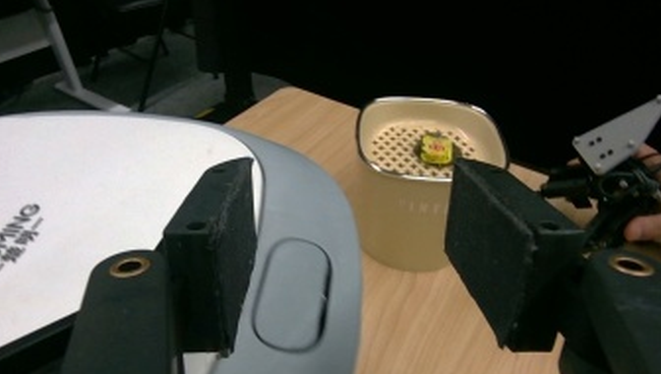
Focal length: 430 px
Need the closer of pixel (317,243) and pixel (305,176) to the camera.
pixel (317,243)
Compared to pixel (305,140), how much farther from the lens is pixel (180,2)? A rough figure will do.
about 53 inches
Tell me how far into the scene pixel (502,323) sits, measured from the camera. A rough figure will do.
about 3 inches
